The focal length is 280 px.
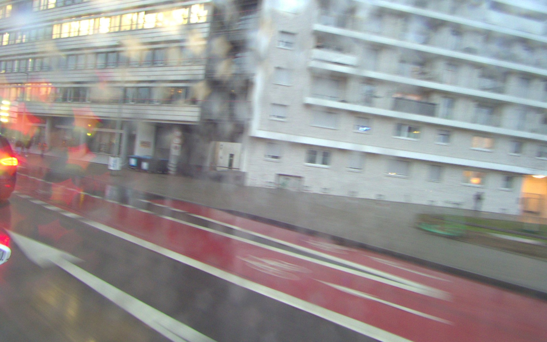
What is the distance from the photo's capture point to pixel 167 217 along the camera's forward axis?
24101 mm

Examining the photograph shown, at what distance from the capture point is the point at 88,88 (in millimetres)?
28049

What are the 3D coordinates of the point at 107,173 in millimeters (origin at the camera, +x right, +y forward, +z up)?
(-11886, 19978, 318)

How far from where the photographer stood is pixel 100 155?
93.0 feet

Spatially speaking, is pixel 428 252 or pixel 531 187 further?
pixel 531 187

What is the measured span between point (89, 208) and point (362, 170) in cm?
2059

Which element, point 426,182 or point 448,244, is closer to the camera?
point 448,244

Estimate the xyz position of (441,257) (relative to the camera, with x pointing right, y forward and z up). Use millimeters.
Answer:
(3935, 6626, -1794)

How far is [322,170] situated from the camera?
23429 millimetres

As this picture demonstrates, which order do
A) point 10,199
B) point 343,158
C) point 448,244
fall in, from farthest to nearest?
1. point 343,158
2. point 448,244
3. point 10,199

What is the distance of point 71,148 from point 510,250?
37058 millimetres

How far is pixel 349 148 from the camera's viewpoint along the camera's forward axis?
23095mm

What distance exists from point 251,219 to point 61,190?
7328 mm

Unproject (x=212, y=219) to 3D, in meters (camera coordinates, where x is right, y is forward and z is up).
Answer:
(-1.93, 8.78, -1.22)

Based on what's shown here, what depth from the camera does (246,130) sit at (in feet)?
74.3

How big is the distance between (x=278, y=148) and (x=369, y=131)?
303 inches

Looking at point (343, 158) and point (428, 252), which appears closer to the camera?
point (428, 252)

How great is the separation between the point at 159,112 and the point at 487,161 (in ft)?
95.1

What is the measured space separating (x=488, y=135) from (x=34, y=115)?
44.6 meters

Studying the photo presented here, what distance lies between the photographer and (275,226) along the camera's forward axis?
9107mm

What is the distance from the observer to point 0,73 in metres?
33.8

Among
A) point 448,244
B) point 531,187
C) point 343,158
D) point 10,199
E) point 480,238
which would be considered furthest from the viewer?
point 531,187

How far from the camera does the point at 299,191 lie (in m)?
23.0
